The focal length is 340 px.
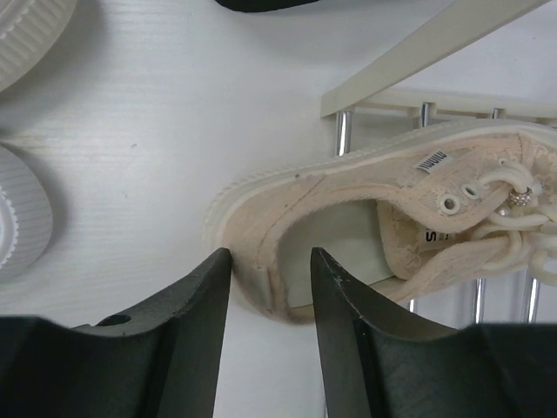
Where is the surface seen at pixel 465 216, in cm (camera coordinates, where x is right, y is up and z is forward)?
(8.8, -0.2, 16.0)

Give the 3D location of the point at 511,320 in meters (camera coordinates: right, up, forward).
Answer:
(0.205, -0.095, 0.296)

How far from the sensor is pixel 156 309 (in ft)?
0.271

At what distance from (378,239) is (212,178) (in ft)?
0.408

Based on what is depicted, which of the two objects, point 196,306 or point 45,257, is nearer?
point 196,306

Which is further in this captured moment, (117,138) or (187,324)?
(117,138)

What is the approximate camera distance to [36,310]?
211 mm

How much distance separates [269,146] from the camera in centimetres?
23.7

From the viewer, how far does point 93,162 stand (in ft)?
0.696

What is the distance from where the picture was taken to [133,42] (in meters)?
0.212

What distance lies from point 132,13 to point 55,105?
0.075 metres

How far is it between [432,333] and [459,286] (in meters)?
0.253

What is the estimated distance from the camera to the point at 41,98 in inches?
8.00

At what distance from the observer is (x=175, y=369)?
64 millimetres

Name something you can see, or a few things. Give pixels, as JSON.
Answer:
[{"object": "shelf-side beige lace-up", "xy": [348, 183]}]

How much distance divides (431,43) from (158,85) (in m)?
0.163

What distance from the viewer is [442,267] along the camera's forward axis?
0.566ft

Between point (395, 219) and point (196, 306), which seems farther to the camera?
point (395, 219)
